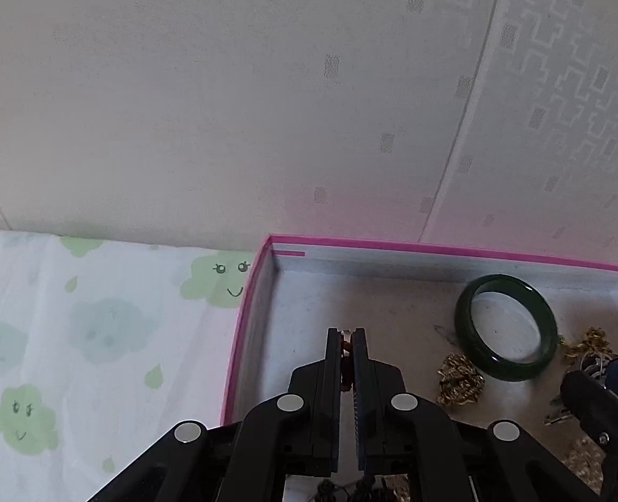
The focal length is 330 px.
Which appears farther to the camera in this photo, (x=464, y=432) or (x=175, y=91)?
(x=175, y=91)

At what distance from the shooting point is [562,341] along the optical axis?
0.522 feet

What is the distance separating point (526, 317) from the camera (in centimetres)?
17.4

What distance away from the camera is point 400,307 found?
0.600ft

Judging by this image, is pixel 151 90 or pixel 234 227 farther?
pixel 234 227

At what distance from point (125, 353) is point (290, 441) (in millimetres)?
137

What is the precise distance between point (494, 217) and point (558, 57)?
109 mm

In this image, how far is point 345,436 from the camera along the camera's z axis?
0.440 ft

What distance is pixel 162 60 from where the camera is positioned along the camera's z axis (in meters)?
0.132

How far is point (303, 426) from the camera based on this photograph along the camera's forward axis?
0.072 metres

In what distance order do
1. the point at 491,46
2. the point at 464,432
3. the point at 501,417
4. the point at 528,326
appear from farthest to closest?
the point at 528,326
the point at 501,417
the point at 491,46
the point at 464,432

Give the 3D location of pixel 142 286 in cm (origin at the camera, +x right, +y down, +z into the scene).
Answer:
(-10.8, 2.2, 19.2)

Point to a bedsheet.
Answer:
(53, 329)

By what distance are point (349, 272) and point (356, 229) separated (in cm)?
2.8

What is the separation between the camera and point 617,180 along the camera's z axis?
0.141 m

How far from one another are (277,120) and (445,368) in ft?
0.496

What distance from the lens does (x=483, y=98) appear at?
0.131m

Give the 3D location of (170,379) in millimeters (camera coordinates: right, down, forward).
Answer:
(-74, 66, 152)
